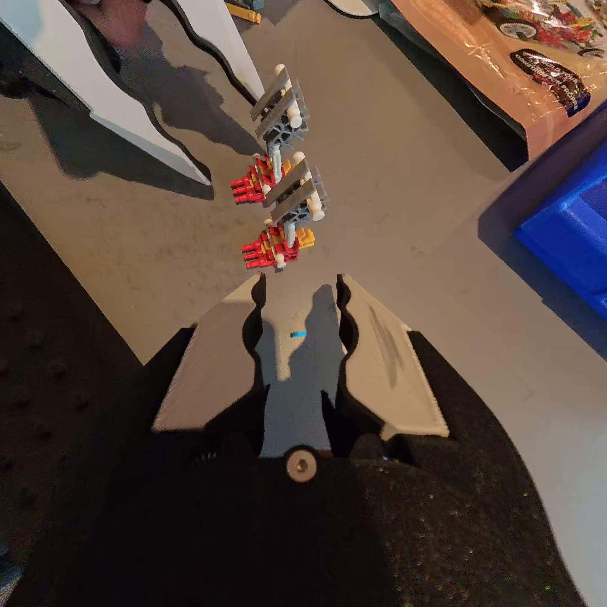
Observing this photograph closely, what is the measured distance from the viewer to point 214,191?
191 mm

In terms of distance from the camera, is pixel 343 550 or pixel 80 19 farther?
pixel 80 19

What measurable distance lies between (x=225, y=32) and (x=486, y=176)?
204 mm

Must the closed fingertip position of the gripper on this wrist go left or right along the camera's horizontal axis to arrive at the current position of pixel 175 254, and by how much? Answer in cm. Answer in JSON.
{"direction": "left", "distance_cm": 9.1}

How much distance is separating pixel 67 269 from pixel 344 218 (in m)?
0.195

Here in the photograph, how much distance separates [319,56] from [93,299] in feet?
0.865

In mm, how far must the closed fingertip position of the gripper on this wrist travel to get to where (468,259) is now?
130

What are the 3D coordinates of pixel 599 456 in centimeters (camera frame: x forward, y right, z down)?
(16.9, 19.6, 10.1)

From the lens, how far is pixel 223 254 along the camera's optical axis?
18.2 cm

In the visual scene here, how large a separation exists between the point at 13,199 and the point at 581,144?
44.3cm

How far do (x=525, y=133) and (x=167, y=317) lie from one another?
0.285m

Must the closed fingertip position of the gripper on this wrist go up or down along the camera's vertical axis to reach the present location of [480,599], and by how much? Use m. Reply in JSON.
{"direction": "down", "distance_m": 0.058}

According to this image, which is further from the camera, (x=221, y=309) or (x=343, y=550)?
(x=221, y=309)

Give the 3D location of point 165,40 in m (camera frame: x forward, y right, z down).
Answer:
(0.212, -0.115, -0.219)

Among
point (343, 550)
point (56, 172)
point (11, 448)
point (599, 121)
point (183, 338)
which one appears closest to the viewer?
point (343, 550)

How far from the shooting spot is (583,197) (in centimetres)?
20.1

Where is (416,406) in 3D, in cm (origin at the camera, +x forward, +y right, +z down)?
(6.8, 3.0, 2.7)

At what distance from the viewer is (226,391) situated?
0.233 feet

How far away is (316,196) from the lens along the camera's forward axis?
0.117m

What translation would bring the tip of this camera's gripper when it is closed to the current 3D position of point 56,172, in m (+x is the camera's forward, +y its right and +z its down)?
(0.034, -0.181, -0.081)

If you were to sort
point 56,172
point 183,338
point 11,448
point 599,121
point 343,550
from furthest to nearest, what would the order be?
1. point 599,121
2. point 56,172
3. point 11,448
4. point 183,338
5. point 343,550

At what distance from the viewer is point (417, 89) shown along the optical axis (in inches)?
8.52

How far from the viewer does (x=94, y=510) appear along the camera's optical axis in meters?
0.048

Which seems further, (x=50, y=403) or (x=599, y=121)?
(x=599, y=121)

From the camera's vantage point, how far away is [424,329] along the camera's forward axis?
0.179 meters

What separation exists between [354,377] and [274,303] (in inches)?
4.34

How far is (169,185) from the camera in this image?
18.9 cm
